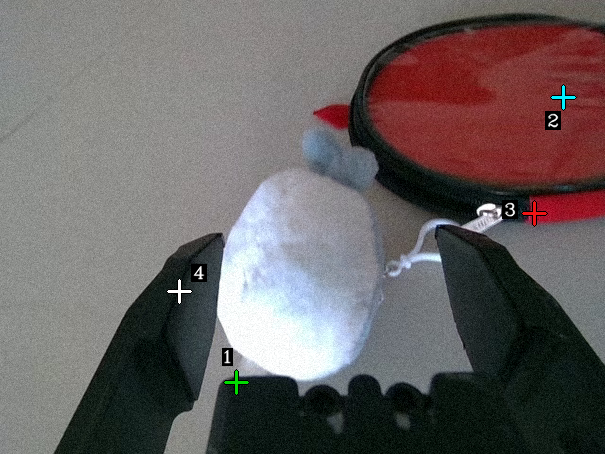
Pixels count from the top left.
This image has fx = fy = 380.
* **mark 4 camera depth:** 88 millimetres.
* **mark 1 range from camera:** 65 millimetres.
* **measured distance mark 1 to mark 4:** 31 millimetres.
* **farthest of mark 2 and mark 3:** Mark 2.
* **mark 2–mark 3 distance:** 109 millimetres.
